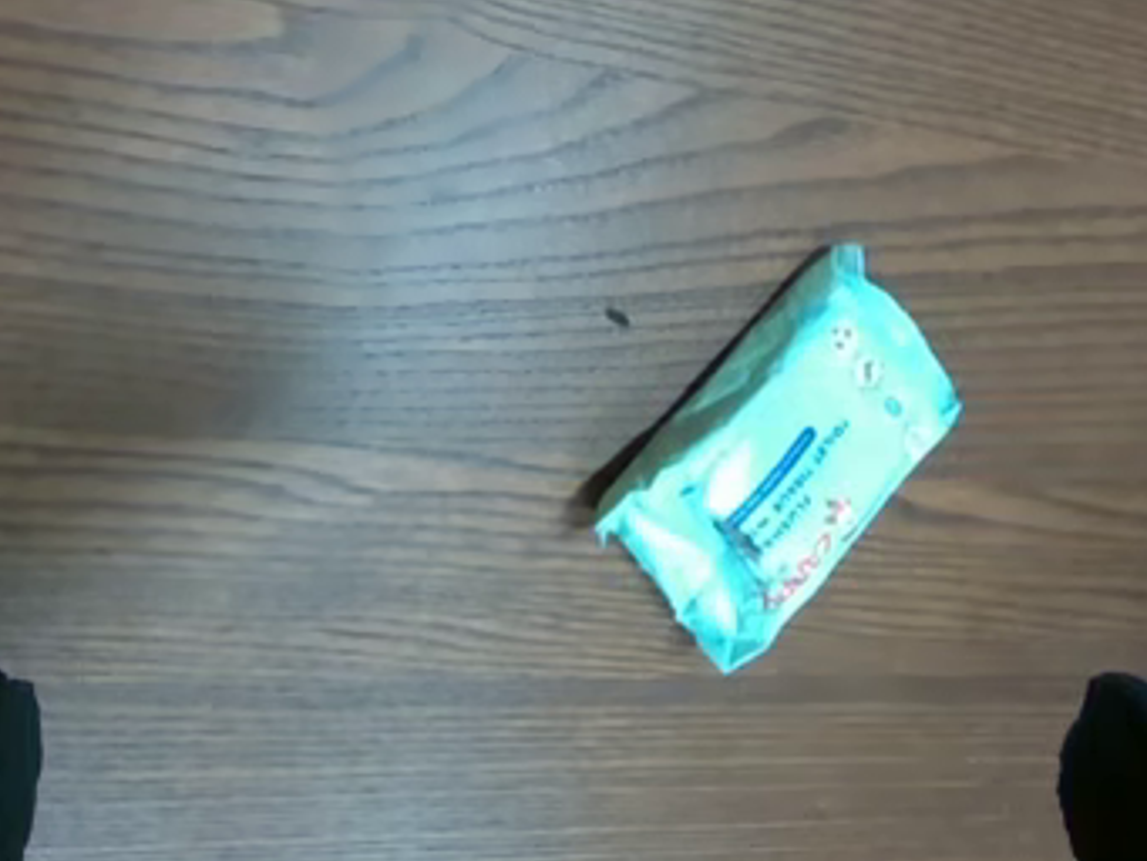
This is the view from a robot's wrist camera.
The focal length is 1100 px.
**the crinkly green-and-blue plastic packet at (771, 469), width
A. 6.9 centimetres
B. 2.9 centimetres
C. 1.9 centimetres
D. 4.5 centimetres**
A

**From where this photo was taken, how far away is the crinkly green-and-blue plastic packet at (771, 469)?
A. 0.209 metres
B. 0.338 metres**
B

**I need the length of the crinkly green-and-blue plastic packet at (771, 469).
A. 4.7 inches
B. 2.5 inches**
A

